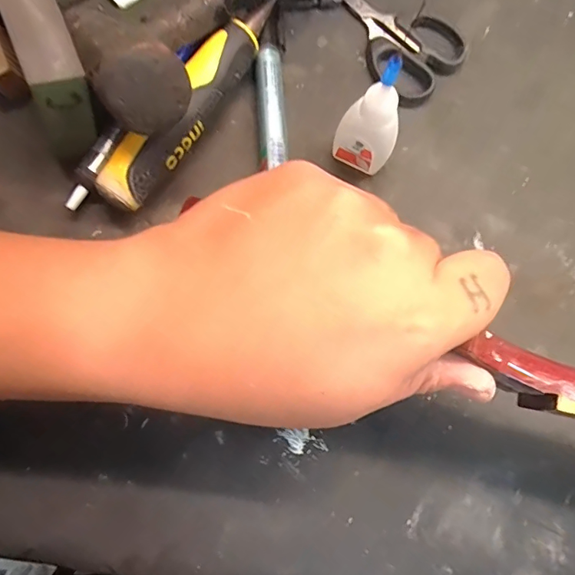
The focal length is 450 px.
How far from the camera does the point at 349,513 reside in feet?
0.810

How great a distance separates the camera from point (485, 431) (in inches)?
10.28

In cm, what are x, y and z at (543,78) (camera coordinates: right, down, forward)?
(17.0, -13.9, 30.6)

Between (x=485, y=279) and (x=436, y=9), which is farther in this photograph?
(x=436, y=9)

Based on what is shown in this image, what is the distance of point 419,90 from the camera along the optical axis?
29.3 centimetres

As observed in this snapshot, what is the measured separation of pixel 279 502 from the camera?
0.803ft

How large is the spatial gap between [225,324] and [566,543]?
0.239m

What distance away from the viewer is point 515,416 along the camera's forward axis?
10.35 inches

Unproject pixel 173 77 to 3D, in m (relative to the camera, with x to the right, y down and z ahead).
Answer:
(-0.054, -0.100, 0.216)

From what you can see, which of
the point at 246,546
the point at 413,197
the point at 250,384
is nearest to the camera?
the point at 250,384

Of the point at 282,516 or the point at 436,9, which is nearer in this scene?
the point at 282,516

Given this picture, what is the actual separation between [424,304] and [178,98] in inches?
6.17

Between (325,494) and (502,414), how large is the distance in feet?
0.367

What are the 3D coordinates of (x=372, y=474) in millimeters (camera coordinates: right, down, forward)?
(48, 104, 254)

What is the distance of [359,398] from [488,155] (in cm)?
21.2

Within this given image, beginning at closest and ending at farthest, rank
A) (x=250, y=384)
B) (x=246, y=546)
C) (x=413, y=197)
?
(x=250, y=384)
(x=246, y=546)
(x=413, y=197)

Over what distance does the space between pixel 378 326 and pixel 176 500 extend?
16.4cm

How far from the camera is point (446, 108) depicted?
0.299m

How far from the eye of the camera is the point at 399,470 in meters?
0.255

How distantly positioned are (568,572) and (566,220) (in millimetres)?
202

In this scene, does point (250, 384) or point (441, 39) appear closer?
point (250, 384)

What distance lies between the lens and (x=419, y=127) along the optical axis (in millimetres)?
296

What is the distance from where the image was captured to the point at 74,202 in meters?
0.258
